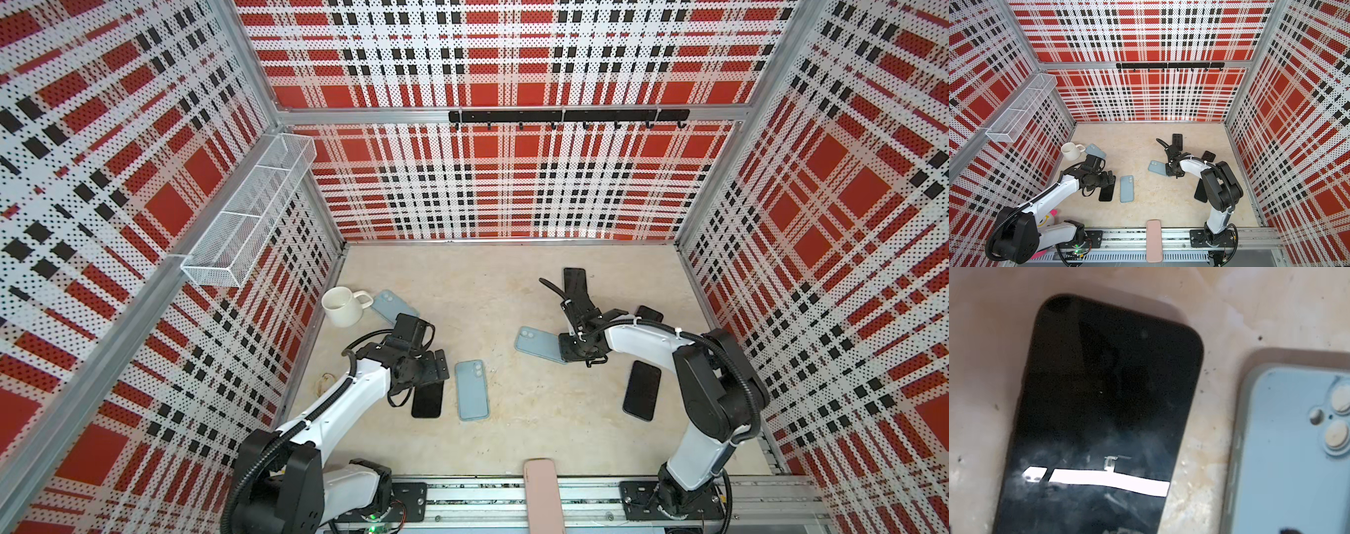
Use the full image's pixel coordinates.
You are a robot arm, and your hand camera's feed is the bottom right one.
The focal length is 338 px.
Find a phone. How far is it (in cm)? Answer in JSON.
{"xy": [1095, 467], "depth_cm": 14.6}
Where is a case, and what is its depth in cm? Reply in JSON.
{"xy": [1297, 503], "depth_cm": 17.5}
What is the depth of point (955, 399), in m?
0.14
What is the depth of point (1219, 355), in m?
0.16
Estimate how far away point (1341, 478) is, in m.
0.18
